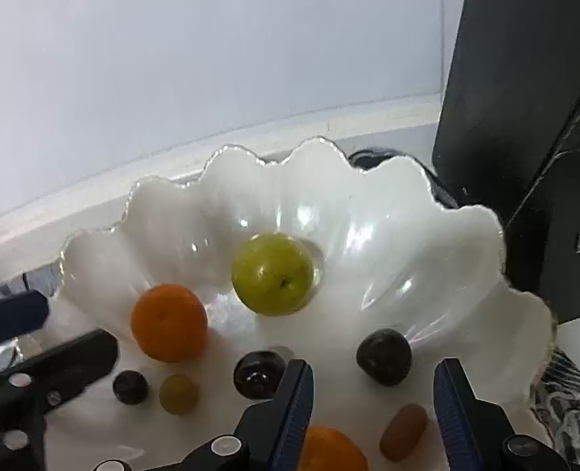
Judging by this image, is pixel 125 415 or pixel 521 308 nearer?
pixel 521 308

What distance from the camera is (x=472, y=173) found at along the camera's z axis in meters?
0.22

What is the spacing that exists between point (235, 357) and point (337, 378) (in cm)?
6.3

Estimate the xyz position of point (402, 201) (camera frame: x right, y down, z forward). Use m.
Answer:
(0.064, -0.020, 0.224)

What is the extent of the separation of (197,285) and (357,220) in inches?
4.55

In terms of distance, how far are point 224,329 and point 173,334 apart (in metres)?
0.04

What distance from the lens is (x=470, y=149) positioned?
21.6 centimetres

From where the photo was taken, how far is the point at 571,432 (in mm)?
151

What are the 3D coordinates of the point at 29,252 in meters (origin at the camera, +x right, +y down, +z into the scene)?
(-0.270, 0.012, 0.349)

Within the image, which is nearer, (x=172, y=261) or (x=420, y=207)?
(x=420, y=207)

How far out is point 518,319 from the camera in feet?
0.49

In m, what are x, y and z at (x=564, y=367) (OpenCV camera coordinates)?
(0.146, 0.072, 0.172)

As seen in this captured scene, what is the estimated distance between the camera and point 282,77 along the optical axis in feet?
0.95

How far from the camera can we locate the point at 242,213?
0.897 feet

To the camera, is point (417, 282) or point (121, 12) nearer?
point (417, 282)

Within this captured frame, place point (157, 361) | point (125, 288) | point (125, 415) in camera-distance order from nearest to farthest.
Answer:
point (125, 415) < point (157, 361) < point (125, 288)

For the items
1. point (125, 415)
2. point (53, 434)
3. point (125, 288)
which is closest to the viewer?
point (53, 434)

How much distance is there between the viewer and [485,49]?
0.17 meters

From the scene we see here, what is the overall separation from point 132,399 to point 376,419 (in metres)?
0.14

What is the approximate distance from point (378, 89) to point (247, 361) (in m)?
0.23

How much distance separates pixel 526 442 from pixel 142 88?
313mm

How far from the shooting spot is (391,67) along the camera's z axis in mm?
287

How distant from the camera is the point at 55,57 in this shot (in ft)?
0.82
